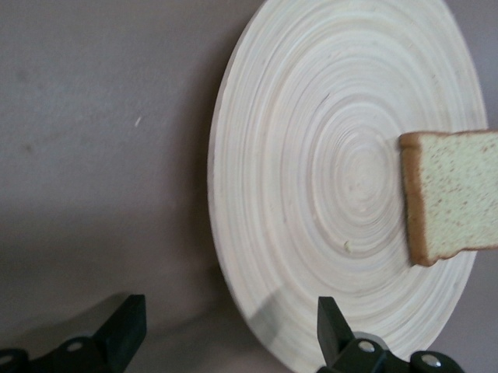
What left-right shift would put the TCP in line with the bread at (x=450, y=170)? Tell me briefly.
It comes to 18.4 centimetres right.
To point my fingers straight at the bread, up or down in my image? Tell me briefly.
Move the hand up.
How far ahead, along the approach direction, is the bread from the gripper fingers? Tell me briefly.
10.3 centimetres forward.
